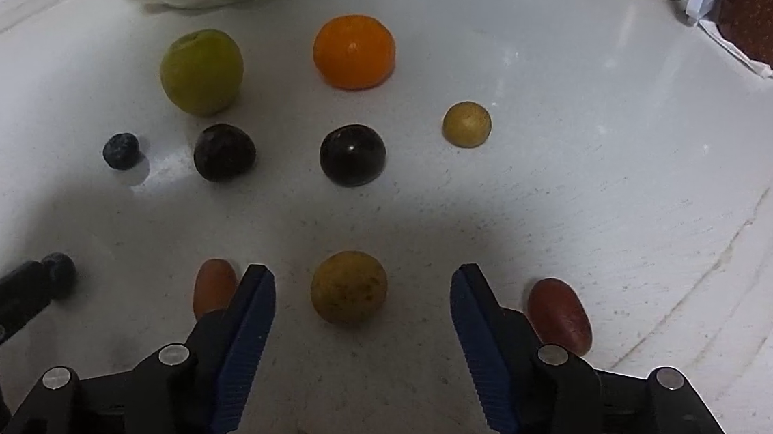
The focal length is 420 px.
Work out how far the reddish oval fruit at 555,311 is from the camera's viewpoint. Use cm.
About 13.0cm
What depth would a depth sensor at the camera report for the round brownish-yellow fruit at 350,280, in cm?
About 13.5cm
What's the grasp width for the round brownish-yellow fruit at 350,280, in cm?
About 2.6cm
